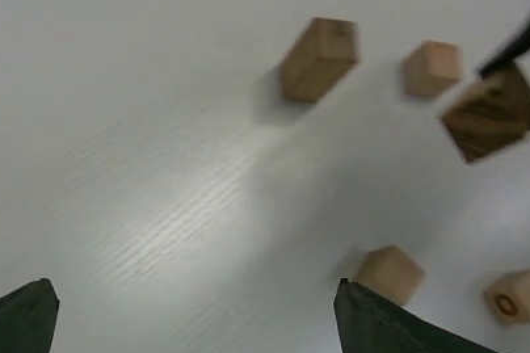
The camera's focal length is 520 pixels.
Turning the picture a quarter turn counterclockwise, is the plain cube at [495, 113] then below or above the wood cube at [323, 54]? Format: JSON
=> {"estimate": "above"}
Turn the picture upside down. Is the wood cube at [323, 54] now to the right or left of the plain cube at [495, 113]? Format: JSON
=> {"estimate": "right"}
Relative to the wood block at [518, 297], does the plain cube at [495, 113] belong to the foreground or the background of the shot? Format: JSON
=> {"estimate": "the foreground"}
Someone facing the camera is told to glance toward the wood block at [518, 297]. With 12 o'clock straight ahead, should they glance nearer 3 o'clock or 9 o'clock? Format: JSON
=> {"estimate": "9 o'clock"}
